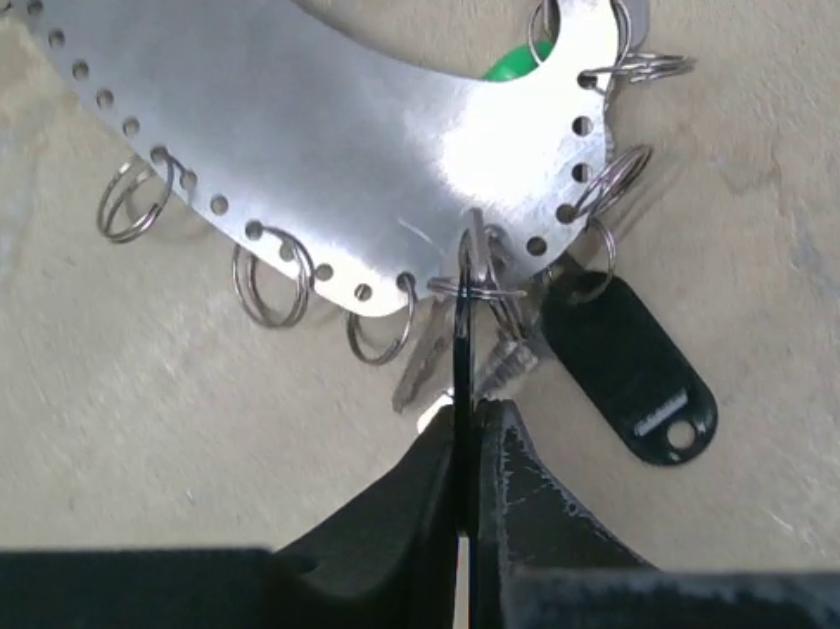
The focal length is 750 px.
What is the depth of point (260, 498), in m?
0.172
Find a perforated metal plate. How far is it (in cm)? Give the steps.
Location: (343, 146)
Edge pixels: (78, 92), (597, 92)
Size in pixels = 597 - 78 = 519 px
True size ~ 12.1 cm
Depth = focal length * true size / size in pixels = 750 * 12.1 / 519 = 17.5 cm
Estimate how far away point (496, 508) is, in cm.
9.4
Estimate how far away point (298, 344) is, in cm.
17.1
